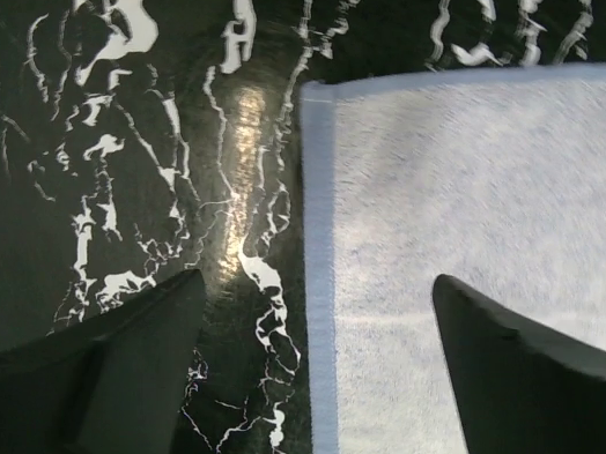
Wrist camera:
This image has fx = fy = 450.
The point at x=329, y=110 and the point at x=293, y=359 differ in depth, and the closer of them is the point at x=329, y=110.
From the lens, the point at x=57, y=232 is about 10 inches away.
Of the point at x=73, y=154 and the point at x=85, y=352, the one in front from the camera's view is the point at x=85, y=352.
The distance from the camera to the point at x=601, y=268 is 9 inches.
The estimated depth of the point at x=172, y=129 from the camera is 9 inches.
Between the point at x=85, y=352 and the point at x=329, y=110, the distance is 6 inches.
